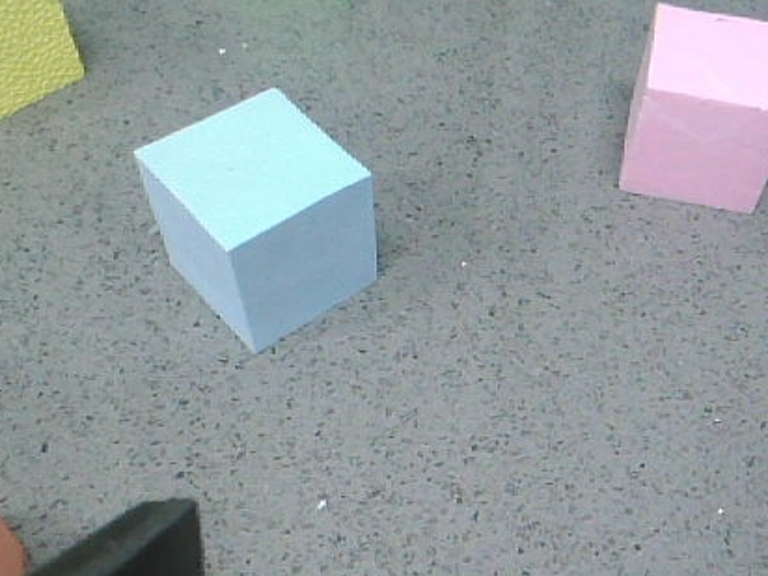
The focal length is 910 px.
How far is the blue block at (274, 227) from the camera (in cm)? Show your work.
Actual size ≈ 8.3 cm
Edge pixels: (222, 112), (315, 316)
Size in the image = √((315 - 222)² + (316 - 112)²) = 224 px
Distance from the camera = focal length · actual size / size in the image = 910 · 8.3 / 224 = 33.7 cm
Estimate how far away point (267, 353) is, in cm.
35.3
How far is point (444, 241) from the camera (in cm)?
39.3
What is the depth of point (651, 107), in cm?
38.1
